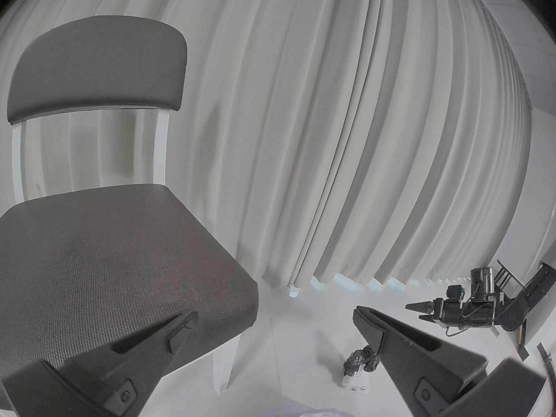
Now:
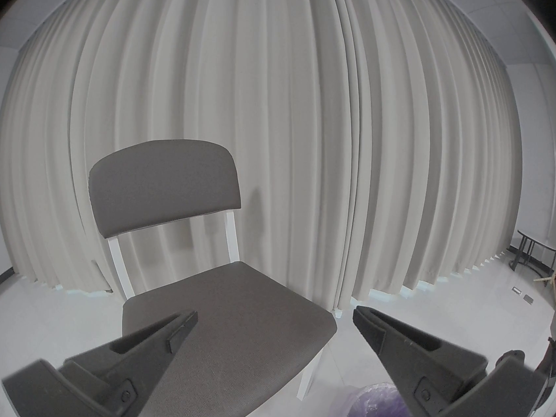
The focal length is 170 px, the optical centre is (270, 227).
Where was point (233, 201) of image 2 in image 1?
[168, 96]
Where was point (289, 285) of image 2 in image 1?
[240, 245]
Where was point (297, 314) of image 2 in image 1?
[180, 267]
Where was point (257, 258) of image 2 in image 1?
[202, 199]
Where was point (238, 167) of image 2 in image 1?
[205, 81]
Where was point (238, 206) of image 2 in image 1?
[175, 106]
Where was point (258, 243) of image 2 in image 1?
[206, 179]
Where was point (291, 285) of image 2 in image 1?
[242, 244]
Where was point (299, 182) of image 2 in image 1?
[276, 111]
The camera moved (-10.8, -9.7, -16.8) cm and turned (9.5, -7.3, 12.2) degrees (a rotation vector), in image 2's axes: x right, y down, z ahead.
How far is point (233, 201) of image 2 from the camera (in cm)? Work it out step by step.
Same point in image 1: (168, 96)
Lens distortion: too large to triangulate
Depth by eye ≈ 49.4 cm
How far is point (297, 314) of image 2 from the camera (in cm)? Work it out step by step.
Same point in image 1: (180, 267)
Lens distortion: too large to triangulate
Depth by eye ≈ 31.4 cm
